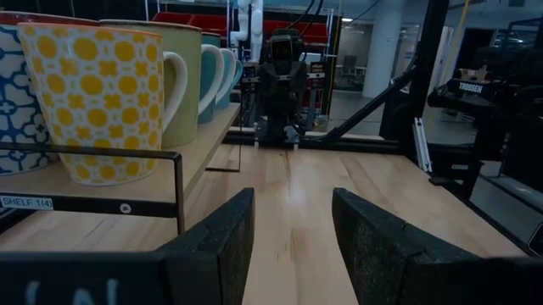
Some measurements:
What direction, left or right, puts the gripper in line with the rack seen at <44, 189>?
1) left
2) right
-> 1) left
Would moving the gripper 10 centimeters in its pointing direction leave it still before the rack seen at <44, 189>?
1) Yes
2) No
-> 2) No
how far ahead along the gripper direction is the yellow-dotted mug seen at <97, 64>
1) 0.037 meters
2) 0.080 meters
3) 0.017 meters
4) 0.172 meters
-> 2) 0.080 meters
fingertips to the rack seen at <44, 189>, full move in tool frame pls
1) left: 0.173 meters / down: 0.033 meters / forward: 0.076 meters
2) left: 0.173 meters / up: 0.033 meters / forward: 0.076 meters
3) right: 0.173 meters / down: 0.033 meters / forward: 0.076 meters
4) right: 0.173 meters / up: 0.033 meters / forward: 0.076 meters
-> 1) left: 0.173 meters / down: 0.033 meters / forward: 0.076 meters
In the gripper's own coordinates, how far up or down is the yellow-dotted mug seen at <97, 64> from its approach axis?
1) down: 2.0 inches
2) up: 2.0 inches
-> 2) up: 2.0 inches
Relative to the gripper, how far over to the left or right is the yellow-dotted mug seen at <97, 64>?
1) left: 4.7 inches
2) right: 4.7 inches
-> 1) left: 4.7 inches
